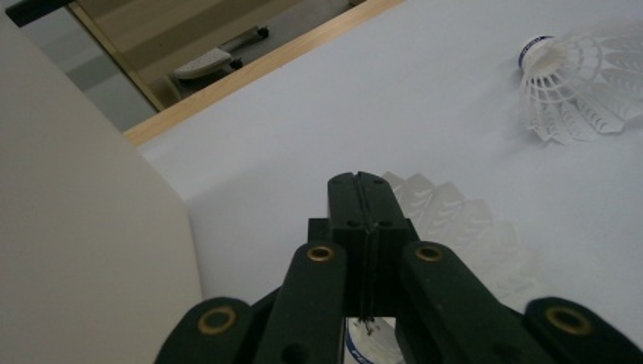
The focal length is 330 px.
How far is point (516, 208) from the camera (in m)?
0.167
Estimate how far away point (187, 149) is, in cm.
30.5
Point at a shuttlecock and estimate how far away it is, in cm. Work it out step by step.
Position in the image: (581, 85)
Opposite edges: (577, 31), (592, 139)
Size in the image = sqrt((592 - 577)^2 + (139 - 31)^2) = 109 px
Actual size ≈ 6.0 cm
Distance from the camera = focal length * actual size / size in the image = 330 * 6.0 / 109 = 18.2 cm
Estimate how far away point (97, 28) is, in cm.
107.0
